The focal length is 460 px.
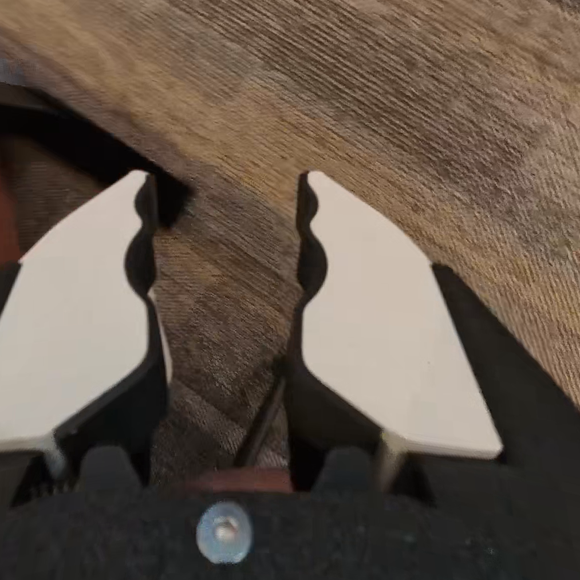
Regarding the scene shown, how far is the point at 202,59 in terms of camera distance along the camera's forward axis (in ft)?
2.089

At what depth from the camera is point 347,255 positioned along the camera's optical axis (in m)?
0.097

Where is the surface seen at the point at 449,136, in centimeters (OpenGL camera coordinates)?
(21.7, 21.7, -63.9)

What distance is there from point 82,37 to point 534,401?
791 millimetres

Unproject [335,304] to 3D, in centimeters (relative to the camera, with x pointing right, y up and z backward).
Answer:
(0.8, -0.2, -8.7)

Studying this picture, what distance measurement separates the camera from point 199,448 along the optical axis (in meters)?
0.835

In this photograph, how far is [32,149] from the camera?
2.296 ft

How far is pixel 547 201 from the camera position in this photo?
0.654m

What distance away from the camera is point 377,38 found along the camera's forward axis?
60.8cm

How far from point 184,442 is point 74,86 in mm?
628

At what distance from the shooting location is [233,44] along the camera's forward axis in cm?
62.7

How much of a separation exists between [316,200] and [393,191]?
588 millimetres

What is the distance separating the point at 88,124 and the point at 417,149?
1.635ft

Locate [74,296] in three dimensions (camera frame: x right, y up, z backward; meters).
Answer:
(-0.039, -0.001, -0.081)

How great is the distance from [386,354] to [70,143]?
74.4 cm

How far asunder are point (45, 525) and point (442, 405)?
0.175ft

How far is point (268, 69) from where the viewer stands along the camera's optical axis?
2.078ft

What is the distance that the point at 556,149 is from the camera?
0.632 metres
